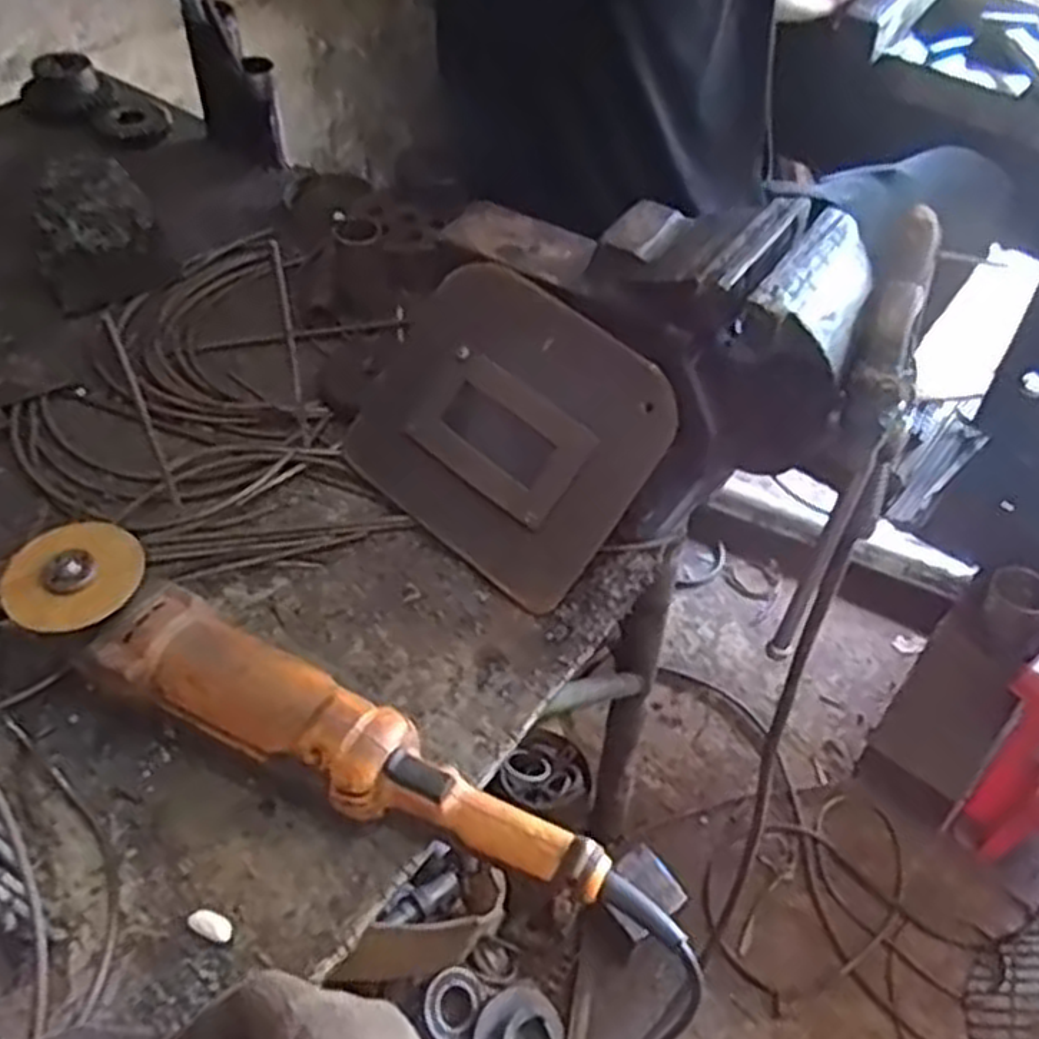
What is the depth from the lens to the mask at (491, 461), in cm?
70.1
